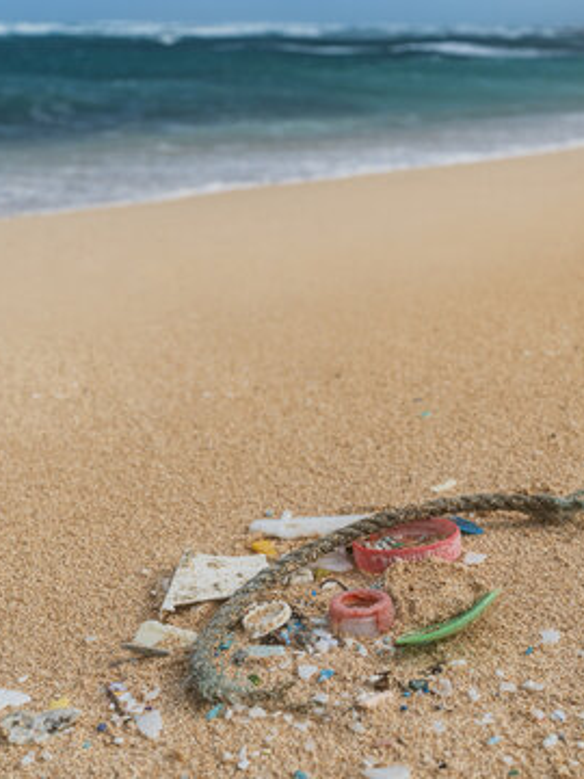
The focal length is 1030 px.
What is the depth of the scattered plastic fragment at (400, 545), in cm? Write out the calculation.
Endpoints: (351, 554), (461, 536)
Real span ≈ 5.1 cm
Span in the image = √((461 - 351)² + (554 - 536)²) = 111 px
Distance = focal length × real span / span in the image = 1030 × 5.1 / 111 = 47.3 cm
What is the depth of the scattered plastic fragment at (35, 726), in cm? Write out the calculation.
Endpoints: (1, 730), (78, 717)
Real span ≈ 2.9 cm
Span in the image = √((78 - 1)² + (730 - 717)²) = 78 px
Distance = focal length × real span / span in the image = 1030 × 2.9 / 78 = 38.3 cm
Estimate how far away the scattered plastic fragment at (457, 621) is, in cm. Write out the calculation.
Endpoints: (394, 645), (499, 593)
Real span ≈ 4.7 cm
Span in the image = √((499 - 394)² + (645 - 593)²) = 117 px
Distance = focal length × real span / span in the image = 1030 × 4.7 / 117 = 41.4 cm
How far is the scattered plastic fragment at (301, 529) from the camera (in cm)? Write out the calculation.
Endpoints: (251, 522), (363, 518)
Real span ≈ 5.6 cm
Span in the image = √((363 - 251)² + (522 - 518)²) = 112 px
Distance = focal length × real span / span in the image = 1030 × 5.6 / 112 = 51.5 cm
